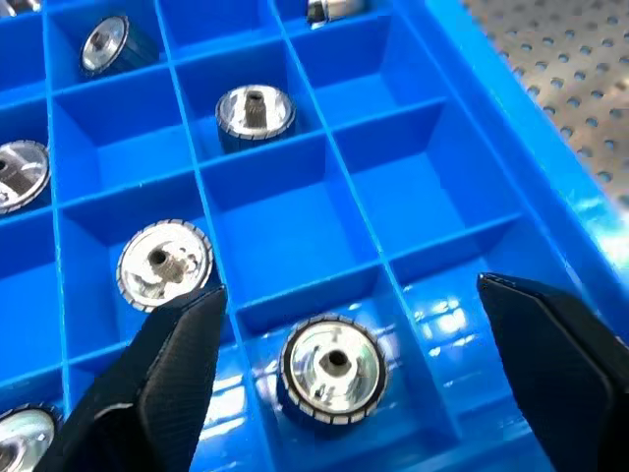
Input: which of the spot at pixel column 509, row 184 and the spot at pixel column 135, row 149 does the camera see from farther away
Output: the spot at pixel column 135, row 149
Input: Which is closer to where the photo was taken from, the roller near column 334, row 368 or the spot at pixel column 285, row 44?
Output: the roller near column 334, row 368
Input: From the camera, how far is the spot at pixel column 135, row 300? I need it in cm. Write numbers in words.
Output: fifteen centimetres
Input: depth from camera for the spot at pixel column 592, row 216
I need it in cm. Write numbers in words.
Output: twelve centimetres
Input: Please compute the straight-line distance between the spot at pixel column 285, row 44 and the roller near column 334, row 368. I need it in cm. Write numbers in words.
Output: fifteen centimetres
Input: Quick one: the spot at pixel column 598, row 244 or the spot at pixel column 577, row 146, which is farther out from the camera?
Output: the spot at pixel column 577, row 146
